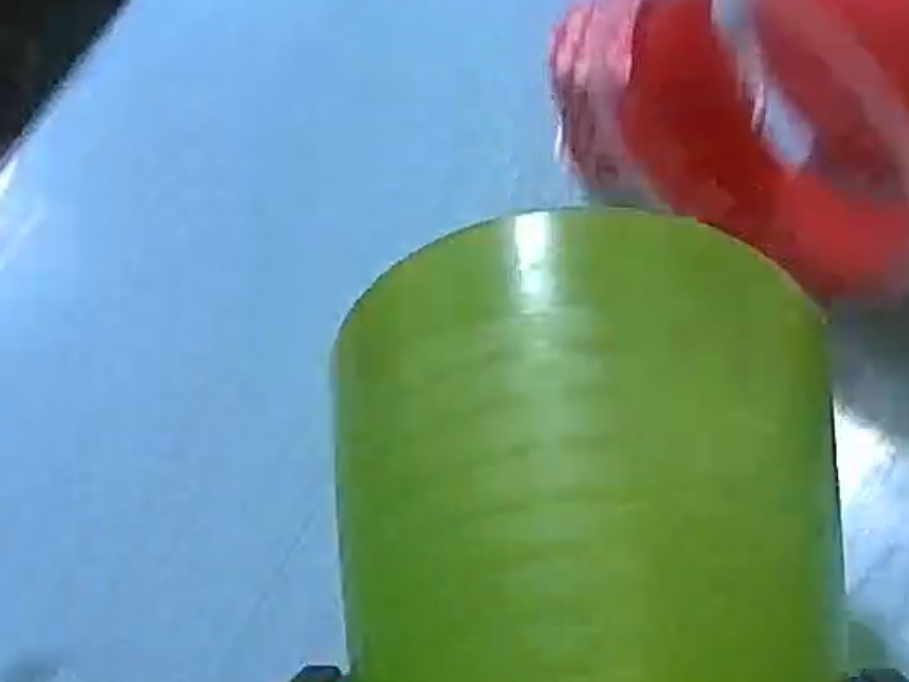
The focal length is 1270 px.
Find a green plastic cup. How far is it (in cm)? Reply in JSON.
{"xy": [582, 409], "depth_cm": 11.5}
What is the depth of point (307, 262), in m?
0.307
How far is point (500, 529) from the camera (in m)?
0.113
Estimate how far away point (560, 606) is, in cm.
10.9
